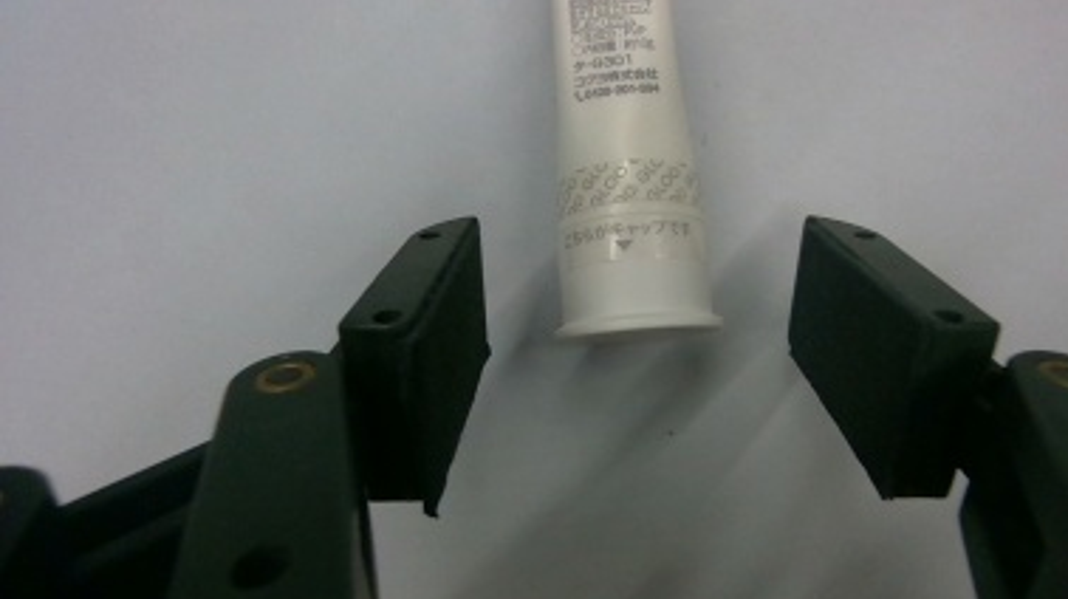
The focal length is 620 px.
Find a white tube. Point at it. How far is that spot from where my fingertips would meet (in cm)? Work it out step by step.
Where the fingertips would meet: pixel (626, 264), depth ≈ 10.8 cm
White tube: pixel (623, 165), depth ≈ 9.3 cm
Forward = object depth - fingertip depth = 9.3 - 10.8 = -1.5 cm
Right of the fingertips ≈ -0.1 cm
Down from the fingertips ≈ -1.5 cm
Straight-line distance = √(forward² + right² + down²) = √((-1.5)² + (-0.1)² + (-1.5)²) = 2.1 cm
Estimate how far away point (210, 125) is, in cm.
12.6
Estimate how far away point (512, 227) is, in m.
0.12
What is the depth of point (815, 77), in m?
0.12
